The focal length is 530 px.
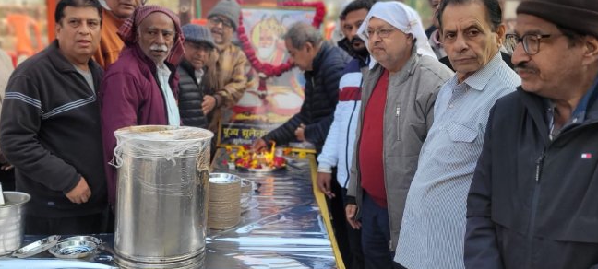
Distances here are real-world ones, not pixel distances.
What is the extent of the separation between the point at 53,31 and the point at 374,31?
15.5ft

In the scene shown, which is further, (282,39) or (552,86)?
(282,39)

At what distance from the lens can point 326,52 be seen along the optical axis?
4031mm

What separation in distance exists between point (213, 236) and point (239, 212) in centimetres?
23

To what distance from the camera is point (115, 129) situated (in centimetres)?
247

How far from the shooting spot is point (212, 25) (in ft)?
15.8

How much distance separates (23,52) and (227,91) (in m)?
10.1

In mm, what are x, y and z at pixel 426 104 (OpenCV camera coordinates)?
(596, -141, 2479)

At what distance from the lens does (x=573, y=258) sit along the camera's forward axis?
1.46m

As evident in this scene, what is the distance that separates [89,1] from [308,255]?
1686 millimetres

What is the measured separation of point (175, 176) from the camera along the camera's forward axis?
196cm

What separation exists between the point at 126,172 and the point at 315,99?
2.27 meters

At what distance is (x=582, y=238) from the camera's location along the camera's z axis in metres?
1.43

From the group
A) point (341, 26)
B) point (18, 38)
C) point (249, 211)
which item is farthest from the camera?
point (18, 38)

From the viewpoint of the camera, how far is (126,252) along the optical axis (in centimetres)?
207

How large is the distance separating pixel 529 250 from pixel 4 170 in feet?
10.7

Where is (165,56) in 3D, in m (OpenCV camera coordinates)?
(-0.70, -0.41, 2.78)

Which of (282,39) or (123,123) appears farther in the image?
(282,39)

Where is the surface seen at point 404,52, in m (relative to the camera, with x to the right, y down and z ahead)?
(0.53, -0.41, 2.64)

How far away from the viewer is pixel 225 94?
4.48m

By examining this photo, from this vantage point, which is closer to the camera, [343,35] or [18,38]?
[343,35]

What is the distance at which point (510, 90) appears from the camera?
2021mm

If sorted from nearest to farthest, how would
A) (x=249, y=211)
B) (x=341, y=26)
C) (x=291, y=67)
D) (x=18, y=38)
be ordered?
(x=249, y=211) < (x=341, y=26) < (x=291, y=67) < (x=18, y=38)
